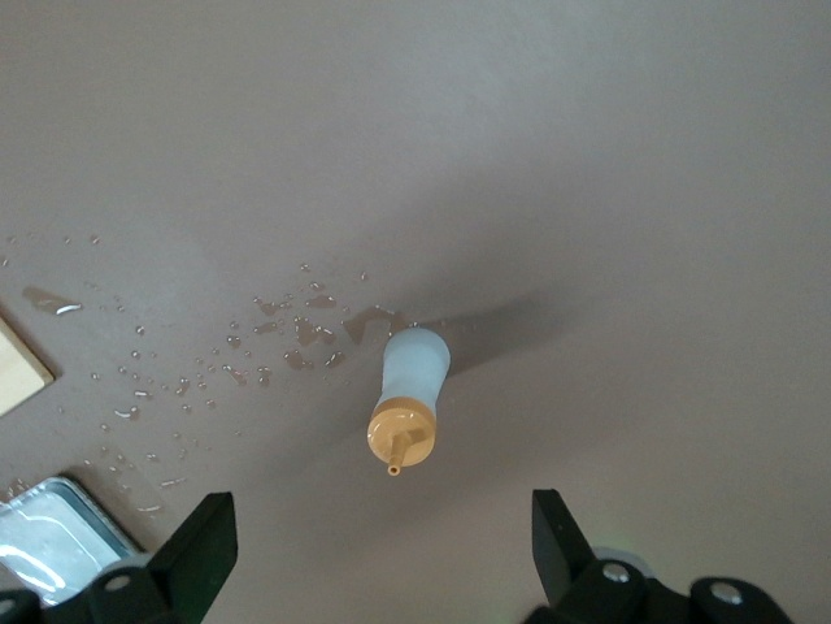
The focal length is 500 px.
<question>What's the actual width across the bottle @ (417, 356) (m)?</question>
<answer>Probably around 0.046 m.</answer>
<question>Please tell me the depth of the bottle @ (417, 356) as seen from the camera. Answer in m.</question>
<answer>Around 0.474 m.</answer>
